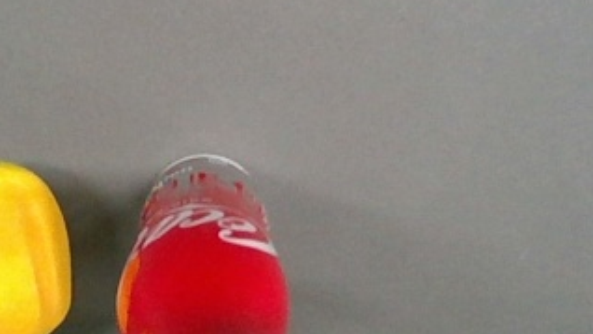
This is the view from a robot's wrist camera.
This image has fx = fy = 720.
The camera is 30.5 cm above the work surface.
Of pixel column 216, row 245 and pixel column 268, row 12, pixel column 216, row 245 is higher.
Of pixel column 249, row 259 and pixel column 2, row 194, pixel column 2, row 194 is lower.
